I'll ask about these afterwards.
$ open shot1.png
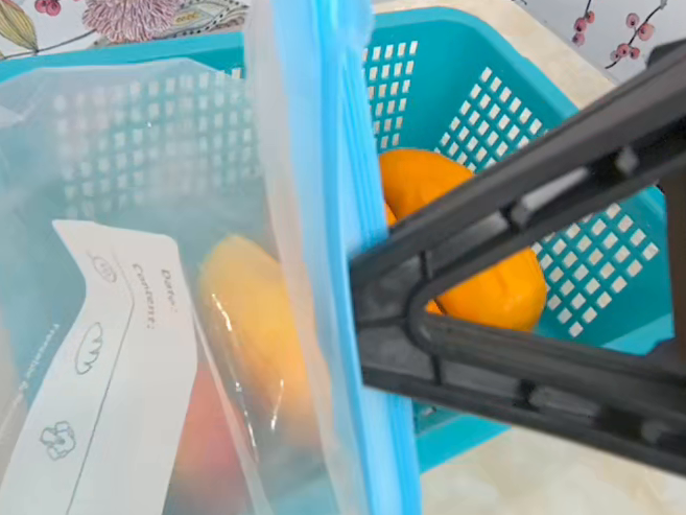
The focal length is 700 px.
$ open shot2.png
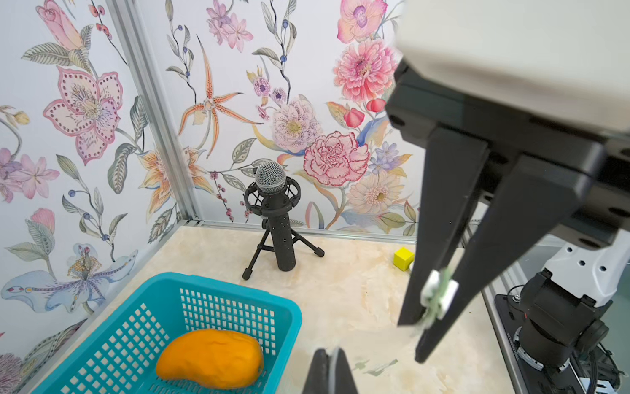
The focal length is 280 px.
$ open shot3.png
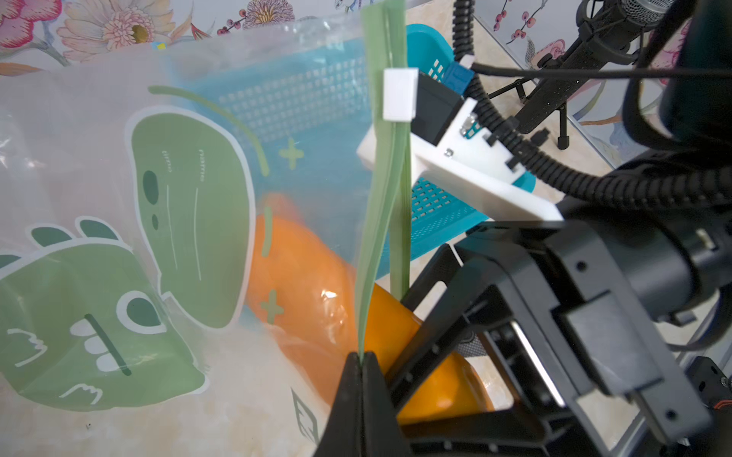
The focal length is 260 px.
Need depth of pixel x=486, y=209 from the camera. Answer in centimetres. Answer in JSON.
{"value_cm": 12.2}
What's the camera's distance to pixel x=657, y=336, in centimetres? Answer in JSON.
{"value_cm": 7.6}
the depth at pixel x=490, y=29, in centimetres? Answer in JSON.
{"value_cm": 60.5}
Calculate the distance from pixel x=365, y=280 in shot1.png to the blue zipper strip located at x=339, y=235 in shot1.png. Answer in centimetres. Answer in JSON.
{"value_cm": 0.7}
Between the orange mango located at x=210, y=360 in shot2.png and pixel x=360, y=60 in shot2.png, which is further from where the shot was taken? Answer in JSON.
{"value": "pixel x=360, y=60 in shot2.png"}
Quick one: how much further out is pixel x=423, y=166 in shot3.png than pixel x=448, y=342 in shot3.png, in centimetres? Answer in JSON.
{"value_cm": 2.4}
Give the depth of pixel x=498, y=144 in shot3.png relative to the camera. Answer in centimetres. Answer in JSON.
{"value_cm": 11.9}
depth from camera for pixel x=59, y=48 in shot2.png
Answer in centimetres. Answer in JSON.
{"value_cm": 50.4}
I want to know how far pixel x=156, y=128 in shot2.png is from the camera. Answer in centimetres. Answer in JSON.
{"value_cm": 69.3}
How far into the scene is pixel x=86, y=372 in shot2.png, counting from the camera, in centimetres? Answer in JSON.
{"value_cm": 36.6}
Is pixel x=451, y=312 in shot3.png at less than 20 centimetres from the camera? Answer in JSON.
{"value": true}
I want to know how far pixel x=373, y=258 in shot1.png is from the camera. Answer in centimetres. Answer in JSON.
{"value_cm": 10.5}
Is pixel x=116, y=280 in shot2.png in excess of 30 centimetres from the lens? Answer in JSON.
{"value": true}
